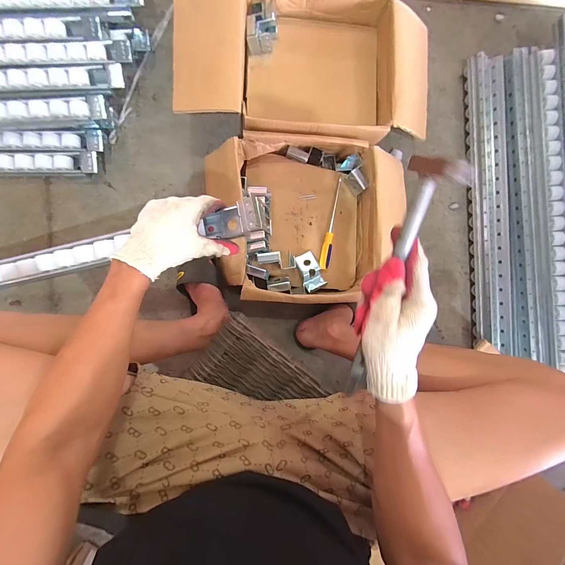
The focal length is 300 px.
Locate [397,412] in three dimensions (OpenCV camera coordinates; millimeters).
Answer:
(124, 139, 318)

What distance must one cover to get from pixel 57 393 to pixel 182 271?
14.82 inches

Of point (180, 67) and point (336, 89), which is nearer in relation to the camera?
point (180, 67)

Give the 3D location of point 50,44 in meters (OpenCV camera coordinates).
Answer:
(-0.458, -0.469, 0.583)

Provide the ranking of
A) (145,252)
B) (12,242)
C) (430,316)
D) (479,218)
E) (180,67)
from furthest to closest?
(479,218) → (12,242) → (180,67) → (145,252) → (430,316)

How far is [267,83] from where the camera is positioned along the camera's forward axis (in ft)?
2.234

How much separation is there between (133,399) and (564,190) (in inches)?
39.46

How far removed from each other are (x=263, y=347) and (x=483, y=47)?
3.432ft

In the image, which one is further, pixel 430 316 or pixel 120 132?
pixel 120 132

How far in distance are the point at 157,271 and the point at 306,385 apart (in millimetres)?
323

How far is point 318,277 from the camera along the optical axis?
674 millimetres

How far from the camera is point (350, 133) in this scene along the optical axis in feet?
2.060

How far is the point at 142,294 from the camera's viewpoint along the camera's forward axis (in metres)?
0.377

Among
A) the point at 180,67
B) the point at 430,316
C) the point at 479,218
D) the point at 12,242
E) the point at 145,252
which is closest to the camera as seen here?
the point at 430,316

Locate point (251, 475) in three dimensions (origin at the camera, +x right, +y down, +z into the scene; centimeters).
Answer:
(-4.0, 24.7, 37.9)

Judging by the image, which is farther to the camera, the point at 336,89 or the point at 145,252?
the point at 336,89

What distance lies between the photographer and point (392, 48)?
2.109ft

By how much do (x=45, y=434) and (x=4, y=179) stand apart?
2.087ft

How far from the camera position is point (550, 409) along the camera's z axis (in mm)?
394

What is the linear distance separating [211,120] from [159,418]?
25.58 inches

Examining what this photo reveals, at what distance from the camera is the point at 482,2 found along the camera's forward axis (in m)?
0.859

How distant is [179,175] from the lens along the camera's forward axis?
2.271 ft

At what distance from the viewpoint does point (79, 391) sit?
306 mm
